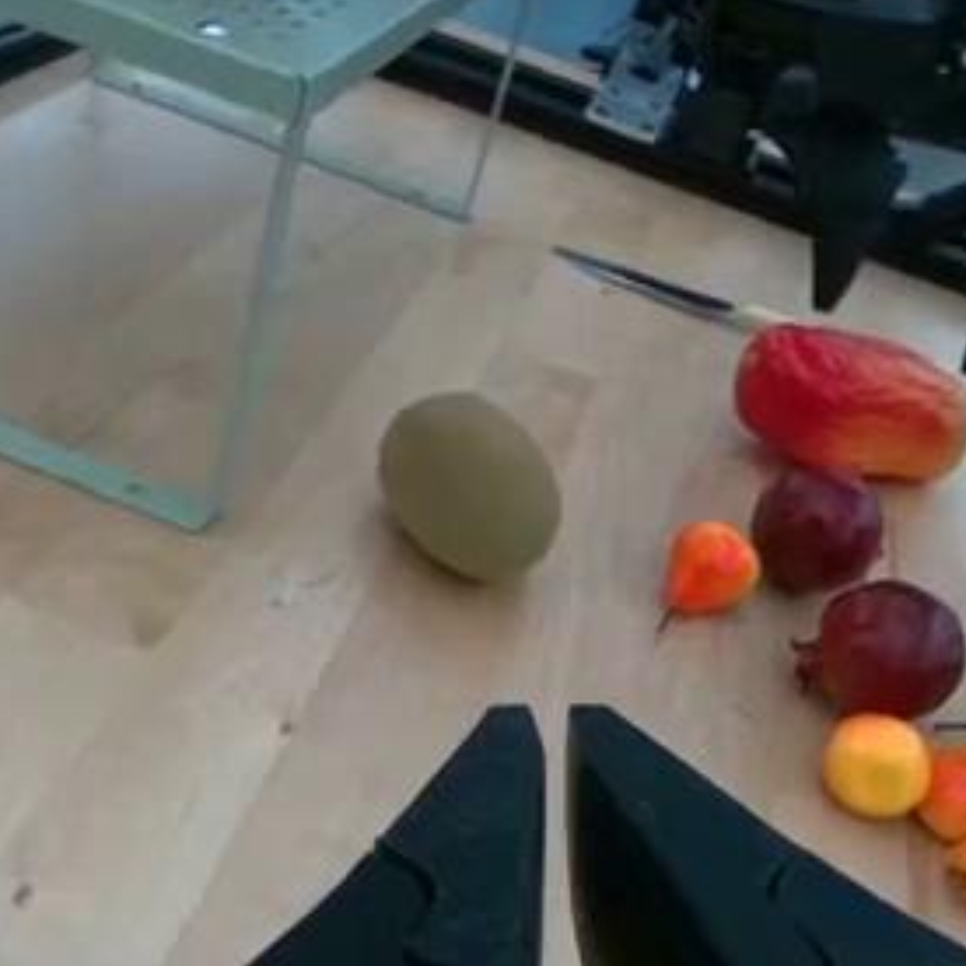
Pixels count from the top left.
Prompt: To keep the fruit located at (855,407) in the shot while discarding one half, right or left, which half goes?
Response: Left

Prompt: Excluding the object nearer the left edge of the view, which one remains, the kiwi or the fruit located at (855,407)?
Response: The fruit

